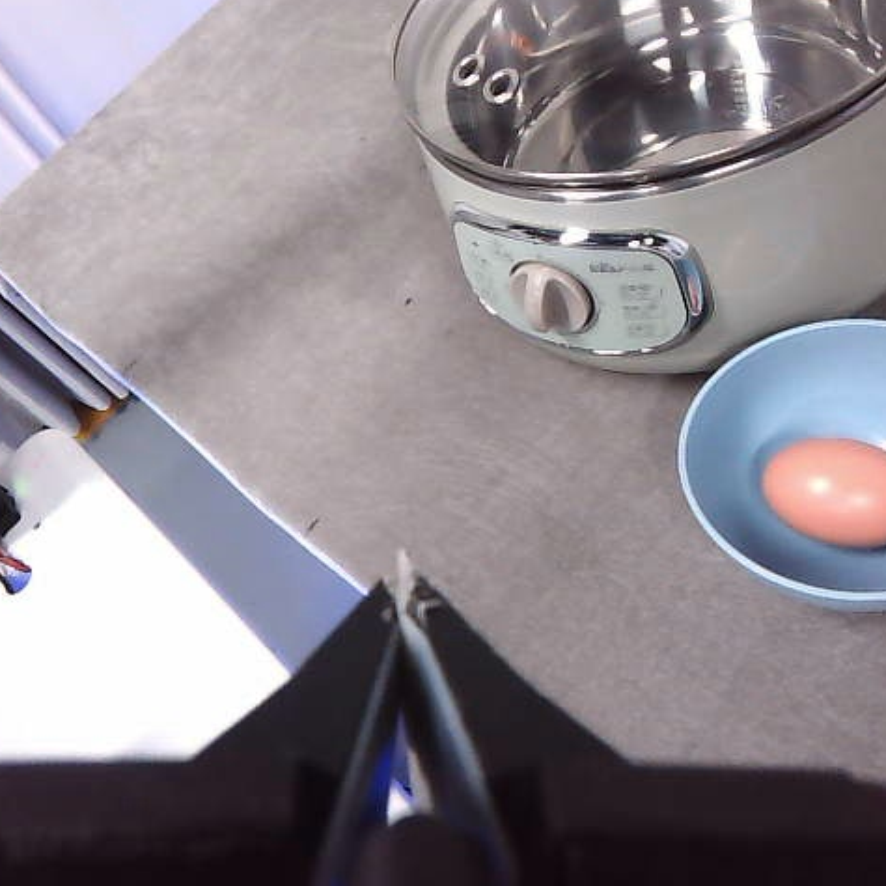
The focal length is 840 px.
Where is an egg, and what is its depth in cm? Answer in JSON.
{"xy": [845, 493], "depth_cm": 32.4}
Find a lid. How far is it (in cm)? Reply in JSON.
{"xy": [670, 84], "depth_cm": 45.8}
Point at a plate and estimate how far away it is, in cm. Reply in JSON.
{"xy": [724, 457], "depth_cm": 35.7}
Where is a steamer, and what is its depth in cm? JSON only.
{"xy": [670, 271], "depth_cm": 32.9}
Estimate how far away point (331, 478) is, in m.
0.467
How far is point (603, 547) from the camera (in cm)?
38.6
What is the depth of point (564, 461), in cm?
41.8
